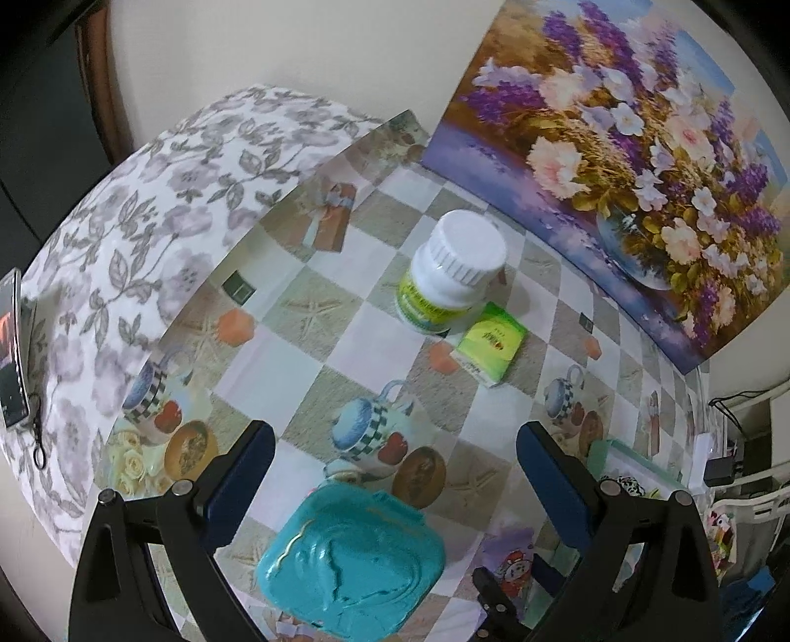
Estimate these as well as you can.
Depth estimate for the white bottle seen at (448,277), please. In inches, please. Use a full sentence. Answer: The z-distance from the camera to the white bottle seen at (448,277) is 7.4 inches.
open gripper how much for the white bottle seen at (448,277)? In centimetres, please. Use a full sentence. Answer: The white bottle seen at (448,277) is roughly 5.6 centimetres across.
